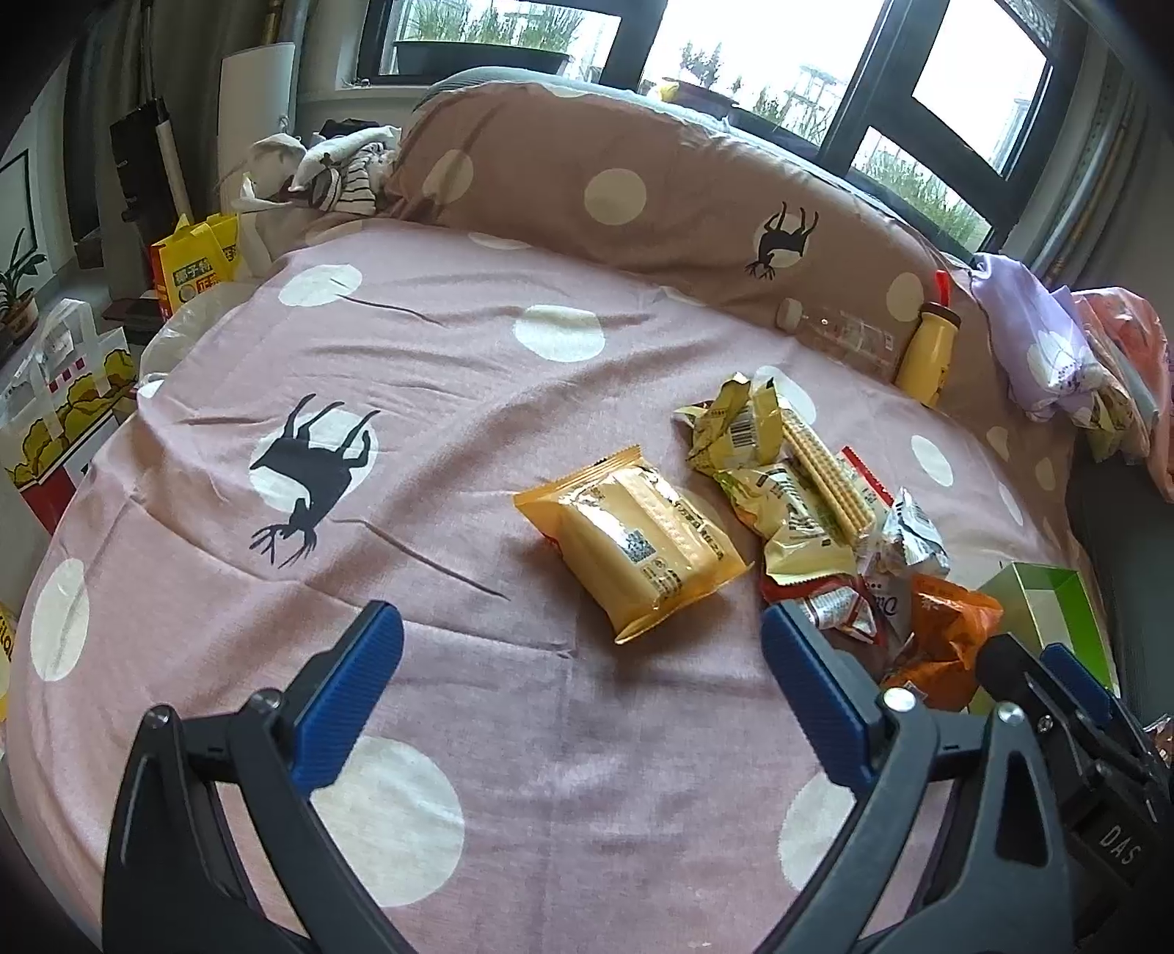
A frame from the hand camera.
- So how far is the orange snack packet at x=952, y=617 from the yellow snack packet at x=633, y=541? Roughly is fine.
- 17 centimeters
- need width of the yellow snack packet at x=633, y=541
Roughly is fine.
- 6 centimeters
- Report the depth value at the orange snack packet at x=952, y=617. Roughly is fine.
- 17 centimeters
